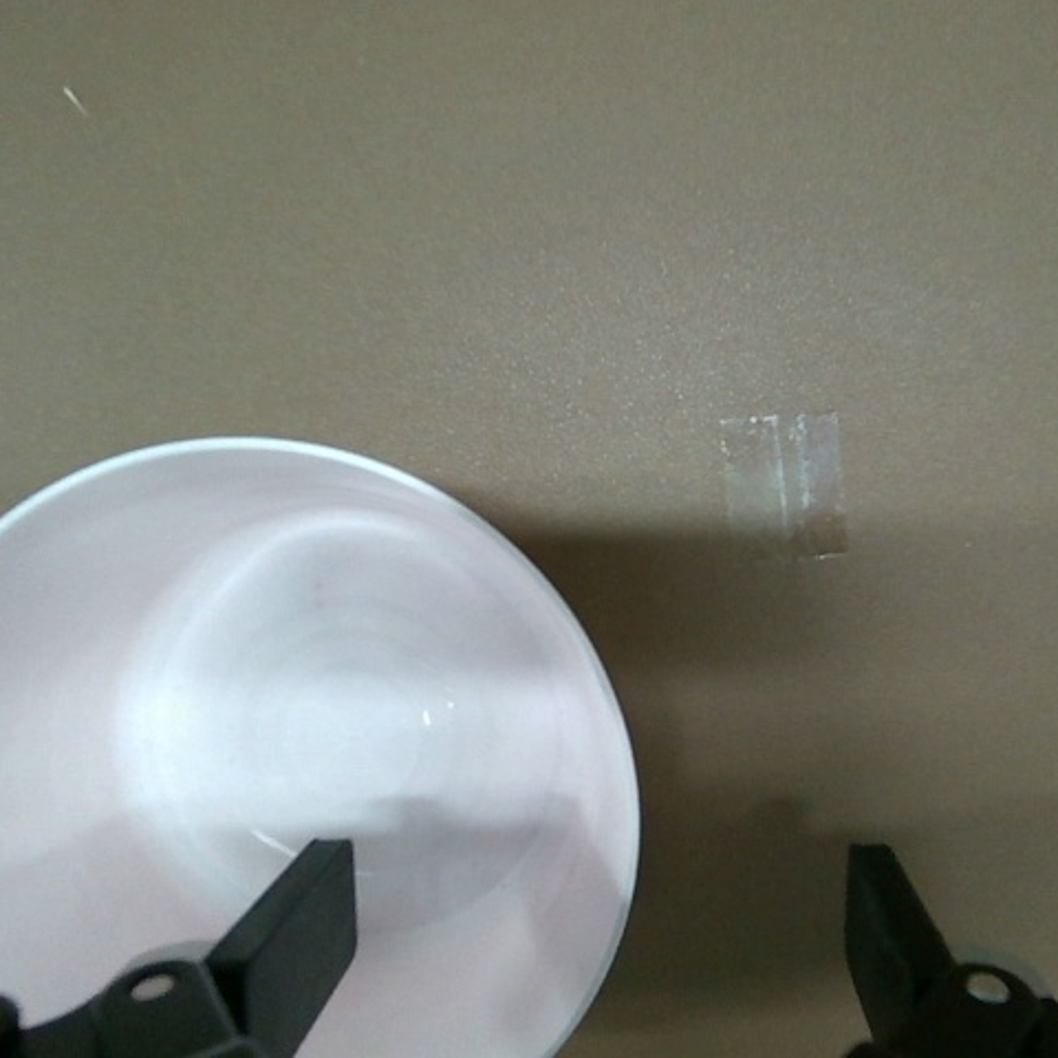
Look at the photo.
grip width for the small pale scrap at (785, 490): 0.9 inches
